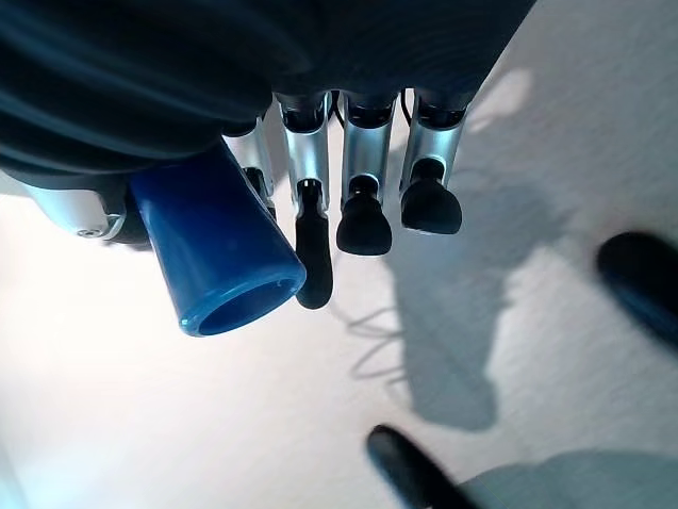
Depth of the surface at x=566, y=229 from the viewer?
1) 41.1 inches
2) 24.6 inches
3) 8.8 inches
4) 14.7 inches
4) 14.7 inches
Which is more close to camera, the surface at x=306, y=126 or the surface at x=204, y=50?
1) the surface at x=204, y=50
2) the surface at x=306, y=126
1) the surface at x=204, y=50
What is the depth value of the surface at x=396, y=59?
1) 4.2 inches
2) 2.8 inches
2) 2.8 inches
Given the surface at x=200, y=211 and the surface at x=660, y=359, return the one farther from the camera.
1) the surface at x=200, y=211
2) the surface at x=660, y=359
2) the surface at x=660, y=359
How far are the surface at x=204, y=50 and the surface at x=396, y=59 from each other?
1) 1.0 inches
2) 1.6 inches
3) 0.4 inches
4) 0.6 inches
2) 1.6 inches
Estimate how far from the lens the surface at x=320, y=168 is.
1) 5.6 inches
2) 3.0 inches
1) 5.6 inches
